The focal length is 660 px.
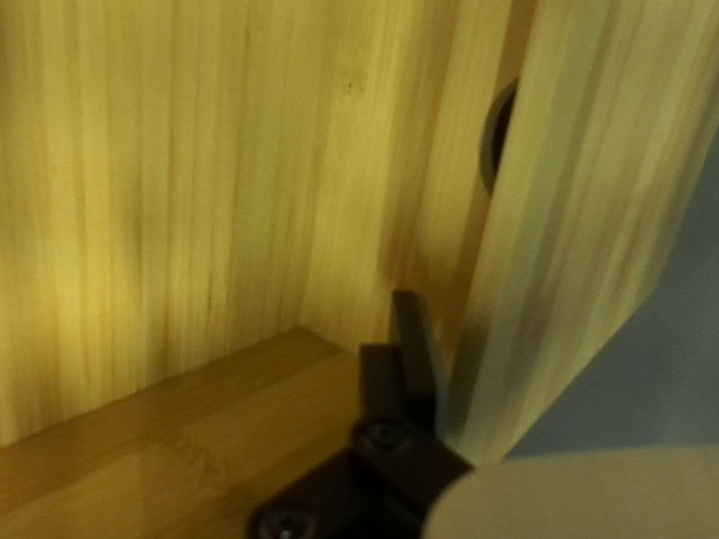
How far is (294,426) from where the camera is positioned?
157 mm

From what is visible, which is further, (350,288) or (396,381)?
(350,288)

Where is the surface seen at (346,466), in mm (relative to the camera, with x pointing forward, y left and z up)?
(106, 2, -32)

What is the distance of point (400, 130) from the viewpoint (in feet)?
0.557

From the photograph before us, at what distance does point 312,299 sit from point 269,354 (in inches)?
0.87

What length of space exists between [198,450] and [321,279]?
6.5cm

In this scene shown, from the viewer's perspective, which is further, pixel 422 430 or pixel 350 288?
pixel 350 288

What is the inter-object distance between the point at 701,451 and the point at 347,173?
0.119m

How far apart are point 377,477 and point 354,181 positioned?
0.320ft

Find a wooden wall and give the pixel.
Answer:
[594, 196]

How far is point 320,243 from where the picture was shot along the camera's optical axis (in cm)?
18.9

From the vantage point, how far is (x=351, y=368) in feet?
0.598

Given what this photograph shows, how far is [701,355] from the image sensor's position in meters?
0.403

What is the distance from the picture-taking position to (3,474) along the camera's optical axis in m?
0.130

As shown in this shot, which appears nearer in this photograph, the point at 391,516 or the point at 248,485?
the point at 391,516

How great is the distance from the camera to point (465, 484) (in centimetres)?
7.9

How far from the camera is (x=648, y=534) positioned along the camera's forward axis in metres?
0.071

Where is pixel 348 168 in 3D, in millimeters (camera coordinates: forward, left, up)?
(180, 3, 27)
